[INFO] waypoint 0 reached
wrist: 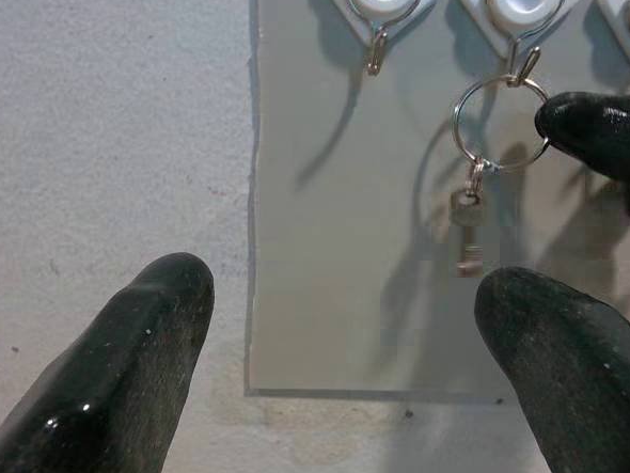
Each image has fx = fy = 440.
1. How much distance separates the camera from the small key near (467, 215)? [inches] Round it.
Approximately 8 inches.
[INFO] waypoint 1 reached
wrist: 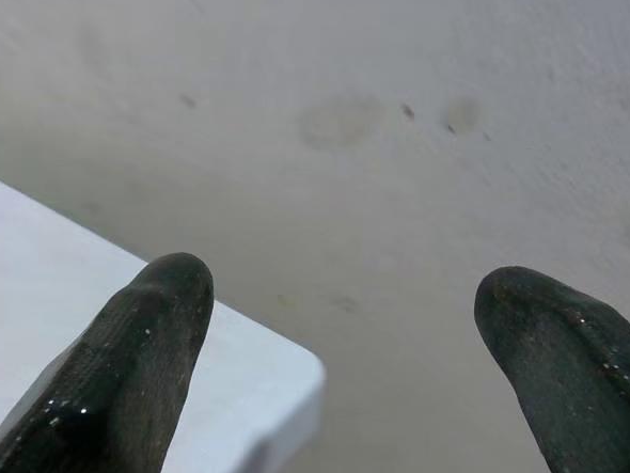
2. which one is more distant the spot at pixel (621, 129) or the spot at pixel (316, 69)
The spot at pixel (316, 69).
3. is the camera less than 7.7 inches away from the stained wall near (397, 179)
Nope.
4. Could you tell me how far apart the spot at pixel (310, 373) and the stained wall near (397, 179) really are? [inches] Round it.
Approximately 7 inches.
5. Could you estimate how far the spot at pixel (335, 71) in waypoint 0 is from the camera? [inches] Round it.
Approximately 8 inches.
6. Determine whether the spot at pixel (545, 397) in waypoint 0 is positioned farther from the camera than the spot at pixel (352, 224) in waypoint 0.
Nope.
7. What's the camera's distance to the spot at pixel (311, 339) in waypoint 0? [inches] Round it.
Approximately 9 inches.
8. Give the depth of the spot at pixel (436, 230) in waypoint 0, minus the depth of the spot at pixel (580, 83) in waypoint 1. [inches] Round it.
-2 inches.
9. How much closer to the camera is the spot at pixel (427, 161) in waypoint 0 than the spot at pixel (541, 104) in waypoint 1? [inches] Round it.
3 inches.
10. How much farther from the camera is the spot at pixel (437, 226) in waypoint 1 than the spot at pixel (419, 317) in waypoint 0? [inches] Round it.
4 inches.
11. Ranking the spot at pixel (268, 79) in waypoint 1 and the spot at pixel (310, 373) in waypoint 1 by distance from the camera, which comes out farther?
The spot at pixel (268, 79) in waypoint 1.
